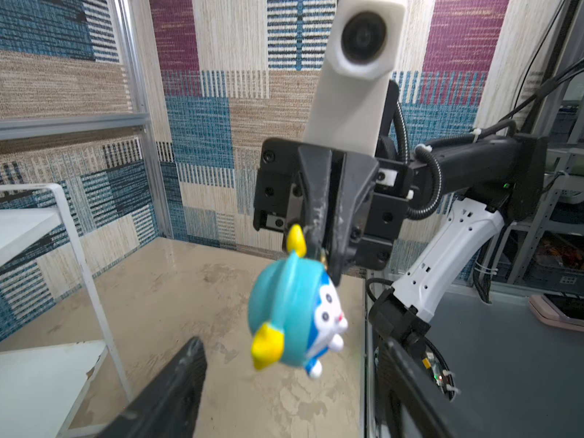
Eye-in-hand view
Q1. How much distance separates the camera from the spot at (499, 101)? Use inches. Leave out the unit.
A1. 20.4

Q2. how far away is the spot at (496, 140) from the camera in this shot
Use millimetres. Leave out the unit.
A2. 334

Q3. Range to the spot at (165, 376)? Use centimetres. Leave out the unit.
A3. 7.7

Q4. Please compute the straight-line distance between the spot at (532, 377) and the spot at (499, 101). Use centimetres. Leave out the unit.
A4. 51.8

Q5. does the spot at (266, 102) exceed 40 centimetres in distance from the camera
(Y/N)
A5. Y

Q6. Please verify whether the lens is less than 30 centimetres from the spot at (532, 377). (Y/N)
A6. N

